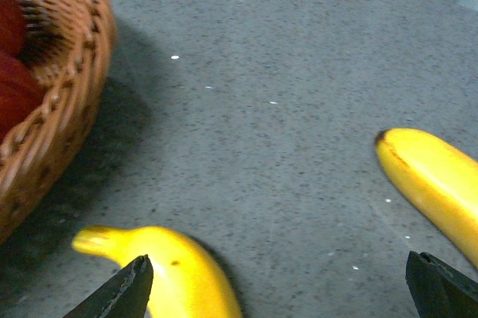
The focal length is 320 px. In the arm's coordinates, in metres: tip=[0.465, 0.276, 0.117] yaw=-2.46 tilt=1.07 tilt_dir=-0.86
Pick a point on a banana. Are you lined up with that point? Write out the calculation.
Banana: at (193, 306)
Where the gripper would land if it went straight down: (264, 312)
Gap right in the picture ~ -0.032 m
Gap up in the picture ~ -0.005 m
Picture right, in the arm's axes = (cos(yaw), sin(yaw)) = (cos(-2.46), sin(-2.46)) = (-0.777, -0.630)
Picture up, in the arm's axes = (-sin(yaw), cos(yaw)) = (0.630, -0.777)
Move = gap right * picture right + gap up * picture up = -0.032 * (-0.777, -0.630) + (-0.005) * (0.630, -0.777) = (0.022, 0.024) m
Target = tip + move = (0.465, 0.276) + (0.022, 0.024) = (0.487, 0.300) m
Distance to move = sqrt(0.022**2 + 0.024**2) = 0.033 m
Lined up (within 0.02 m)? 0.033 >= 0.02, so no
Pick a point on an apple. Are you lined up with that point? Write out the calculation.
Apple: at (7, 21)
Where the gripper would land if it went straight down: (264, 312)
Gap right in the picture ~ -0.164 m
Gap up in the picture ~ 0.165 m
Picture right, in the arm's axes = (cos(yaw), sin(yaw)) = (cos(-2.46), sin(-2.46)) = (-0.777, -0.630)
Picture up, in the arm's axes = (-sin(yaw), cos(yaw)) = (0.630, -0.777)
Move = gap right * picture right + gap up * picture up = -0.164 * (-0.777, -0.630) + 0.165 * (0.630, -0.777) = (0.231, -0.025) m
Target = tip + move = (0.465, 0.276) + (0.231, -0.025) = (0.696, 0.251) m
Distance to move = sqrt(0.231**2 + (-0.025)**2) = 0.232 m
Lined up (within 0.02 m)? 0.232 >= 0.02, so no
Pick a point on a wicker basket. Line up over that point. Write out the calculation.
Wicker basket: at (66, 29)
Where the gripper would land if it went straight down: (264, 312)
Gap right in the picture ~ -0.141 m
Gap up in the picture ~ 0.185 m
Picture right, in the arm's axes = (cos(yaw), sin(yaw)) = (cos(-2.46), sin(-2.46)) = (-0.777, -0.630)
Picture up, in the arm's axes = (-sin(yaw), cos(yaw)) = (0.630, -0.777)
Move = gap right * picture right + gap up * picture up = -0.141 * (-0.777, -0.630) + 0.185 * (0.630, -0.777) = (0.226, -0.055) m
Target = tip + move = (0.465, 0.276) + (0.226, -0.055) = (0.691, 0.221) m
Distance to move = sqrt(0.226**2 + (-0.055)**2) = 0.233 m
Already lined up (within 0.02 m)? 0.233 >= 0.02, so no
